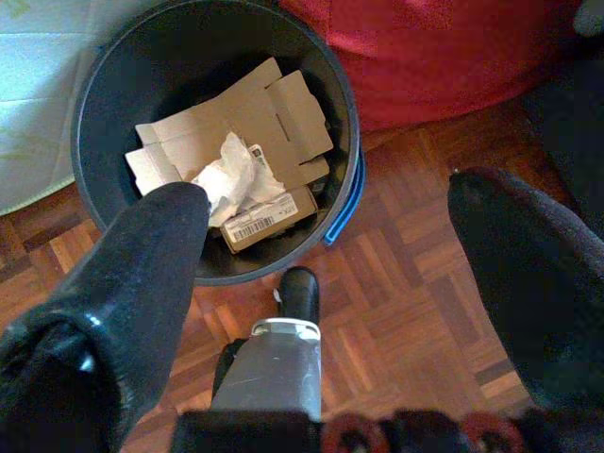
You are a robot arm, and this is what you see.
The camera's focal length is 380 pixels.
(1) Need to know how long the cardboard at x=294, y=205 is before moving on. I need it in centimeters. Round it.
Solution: approximately 12cm
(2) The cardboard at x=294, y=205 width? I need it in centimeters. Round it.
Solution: approximately 4cm
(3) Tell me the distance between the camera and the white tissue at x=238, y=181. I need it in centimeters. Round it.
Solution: approximately 48cm
